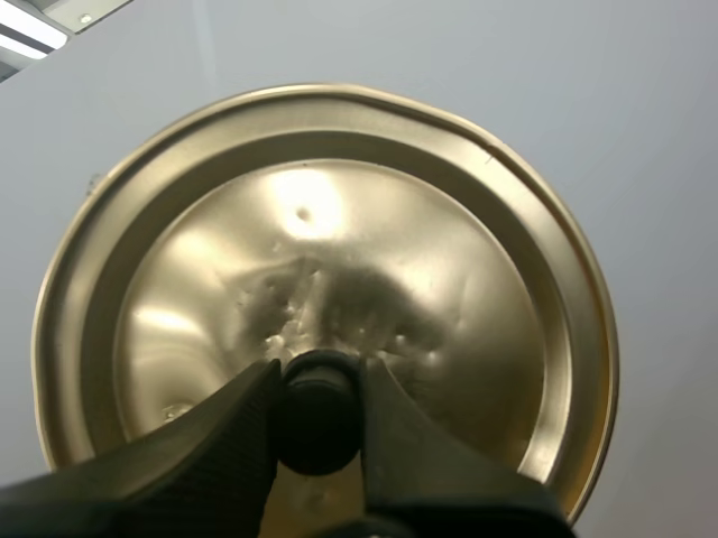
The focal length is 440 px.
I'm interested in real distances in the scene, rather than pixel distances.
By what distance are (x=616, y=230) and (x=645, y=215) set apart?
29mm

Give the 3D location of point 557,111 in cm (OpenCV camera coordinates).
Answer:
(15.1, -11.8, 34.0)

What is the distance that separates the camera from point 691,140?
36.5 centimetres

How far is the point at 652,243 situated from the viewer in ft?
1.26

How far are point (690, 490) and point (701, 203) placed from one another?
31.4 centimetres

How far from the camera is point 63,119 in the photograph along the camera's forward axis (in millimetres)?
291

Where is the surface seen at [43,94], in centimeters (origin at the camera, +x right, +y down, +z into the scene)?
(-21.2, -11.1, 28.7)

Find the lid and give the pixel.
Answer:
[449,258]

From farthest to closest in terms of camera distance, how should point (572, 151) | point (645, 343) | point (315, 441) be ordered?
1. point (645, 343)
2. point (572, 151)
3. point (315, 441)

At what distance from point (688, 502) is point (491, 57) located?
1.665 ft

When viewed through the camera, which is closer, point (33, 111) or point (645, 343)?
point (33, 111)

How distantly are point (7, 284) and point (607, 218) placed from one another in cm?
46.7

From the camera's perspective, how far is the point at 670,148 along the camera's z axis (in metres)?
0.36

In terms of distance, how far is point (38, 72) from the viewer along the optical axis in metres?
0.28

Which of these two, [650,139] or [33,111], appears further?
[650,139]

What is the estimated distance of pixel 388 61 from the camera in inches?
12.41

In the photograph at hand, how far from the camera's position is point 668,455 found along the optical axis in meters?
0.45

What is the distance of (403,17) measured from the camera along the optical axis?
1.019ft
